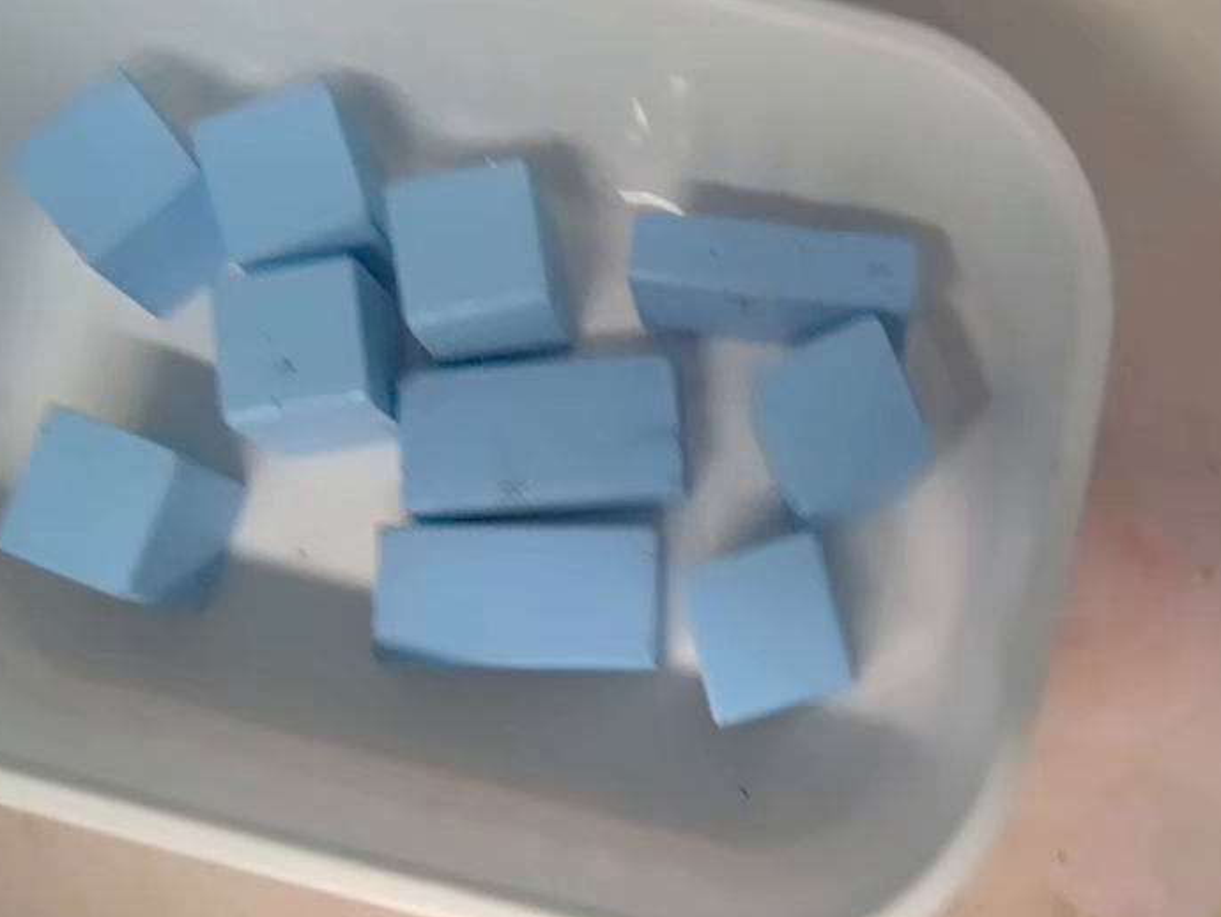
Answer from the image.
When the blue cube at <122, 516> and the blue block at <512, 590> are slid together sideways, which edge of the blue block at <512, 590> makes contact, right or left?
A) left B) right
A

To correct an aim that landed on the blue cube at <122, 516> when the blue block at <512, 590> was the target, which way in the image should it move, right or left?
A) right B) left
A

